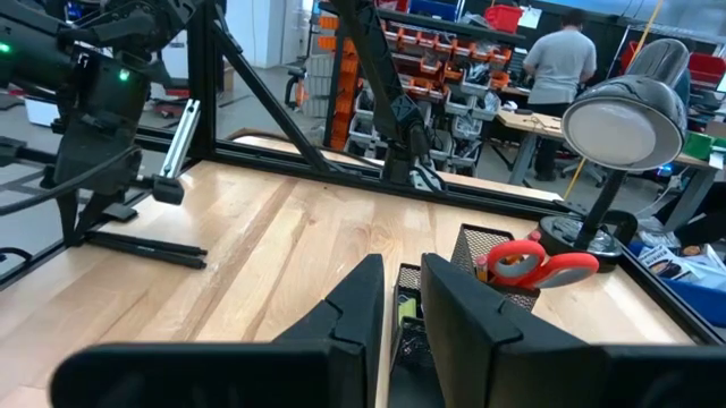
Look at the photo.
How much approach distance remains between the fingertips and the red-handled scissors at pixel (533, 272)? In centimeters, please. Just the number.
13.2
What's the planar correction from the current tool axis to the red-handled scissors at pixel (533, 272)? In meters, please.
right: 0.110 / down: 0.080
